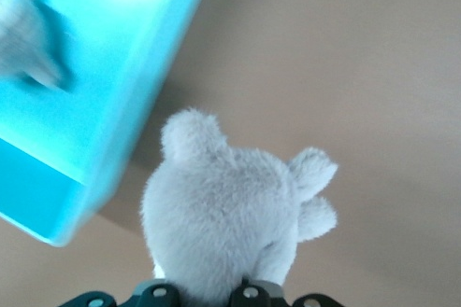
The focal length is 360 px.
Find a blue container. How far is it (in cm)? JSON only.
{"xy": [39, 154], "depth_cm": 42.9}
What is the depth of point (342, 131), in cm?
36.9
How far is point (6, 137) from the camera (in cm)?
43.1
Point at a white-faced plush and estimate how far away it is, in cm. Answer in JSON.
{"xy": [228, 212], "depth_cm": 12.6}
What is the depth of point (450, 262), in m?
0.382
